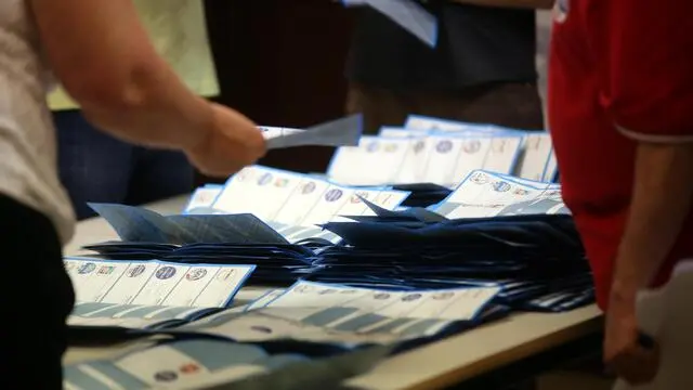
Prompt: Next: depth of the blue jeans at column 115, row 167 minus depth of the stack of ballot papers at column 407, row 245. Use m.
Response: 0.54m

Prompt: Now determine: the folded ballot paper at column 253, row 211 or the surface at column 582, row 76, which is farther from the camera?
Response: the folded ballot paper at column 253, row 211

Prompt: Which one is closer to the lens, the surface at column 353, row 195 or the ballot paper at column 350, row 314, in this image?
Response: the ballot paper at column 350, row 314

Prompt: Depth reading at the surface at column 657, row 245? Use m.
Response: 1.64m

